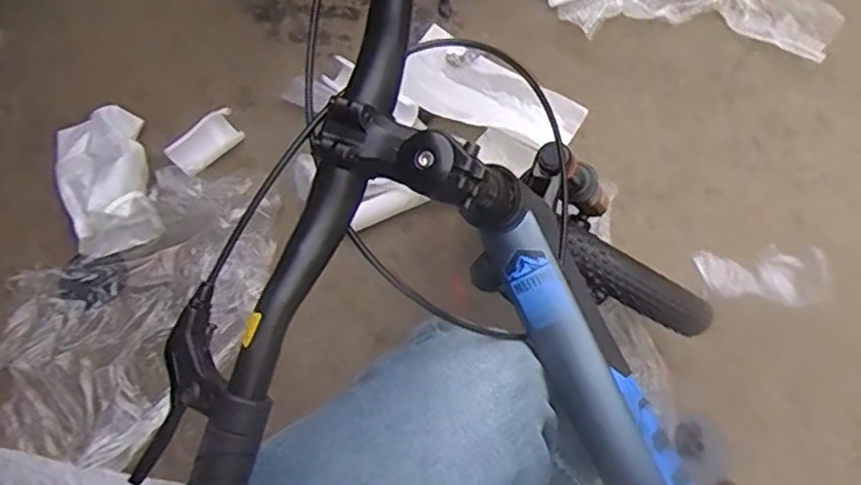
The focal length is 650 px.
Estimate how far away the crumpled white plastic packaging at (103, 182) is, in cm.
109.4
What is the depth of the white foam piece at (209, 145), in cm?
115.2
